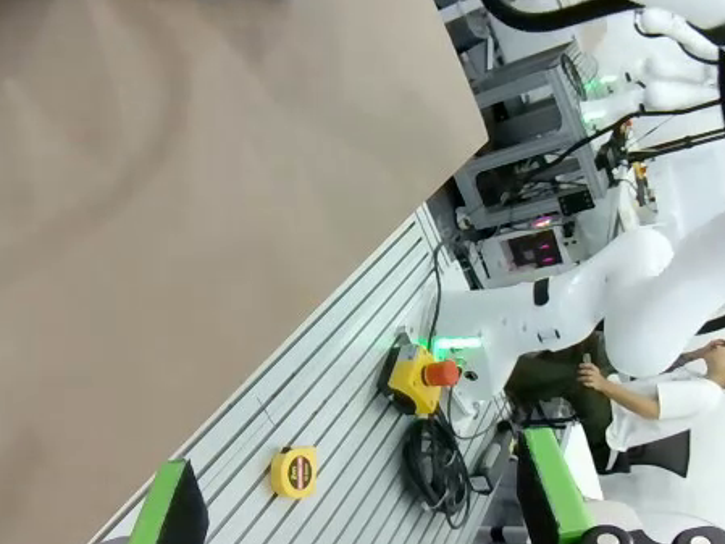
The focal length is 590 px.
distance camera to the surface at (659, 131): 3.17 m.
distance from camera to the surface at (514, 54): 4.00 m.
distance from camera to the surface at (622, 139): 2.88 m.
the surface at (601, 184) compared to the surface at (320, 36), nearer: The surface at (320, 36).
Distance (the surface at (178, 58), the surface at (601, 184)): 2.58 m.
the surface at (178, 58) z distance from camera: 0.47 m.
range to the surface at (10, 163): 0.33 m.
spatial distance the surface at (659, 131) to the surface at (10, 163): 3.57 m.
